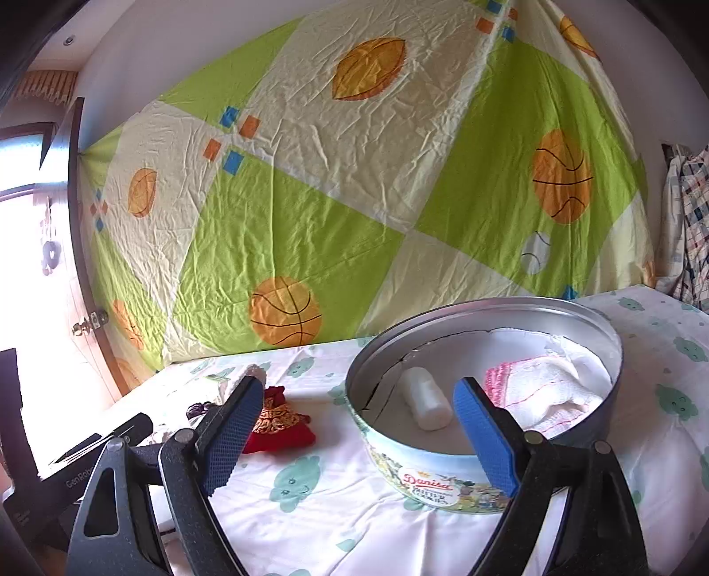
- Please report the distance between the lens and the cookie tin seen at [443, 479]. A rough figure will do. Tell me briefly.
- The depth is 13 centimetres.
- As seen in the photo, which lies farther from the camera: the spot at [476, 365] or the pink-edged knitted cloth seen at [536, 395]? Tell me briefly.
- My answer is the spot at [476, 365].
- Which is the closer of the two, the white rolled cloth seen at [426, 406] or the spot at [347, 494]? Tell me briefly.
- The spot at [347, 494] is closer to the camera.
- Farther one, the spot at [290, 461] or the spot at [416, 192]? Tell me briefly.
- The spot at [416, 192], it's more distant.
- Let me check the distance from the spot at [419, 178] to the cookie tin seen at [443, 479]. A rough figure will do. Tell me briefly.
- I get 38 centimetres.
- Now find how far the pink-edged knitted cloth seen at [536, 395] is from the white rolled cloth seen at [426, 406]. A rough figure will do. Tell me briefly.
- 10 centimetres
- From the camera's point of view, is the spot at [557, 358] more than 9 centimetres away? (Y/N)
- Y.
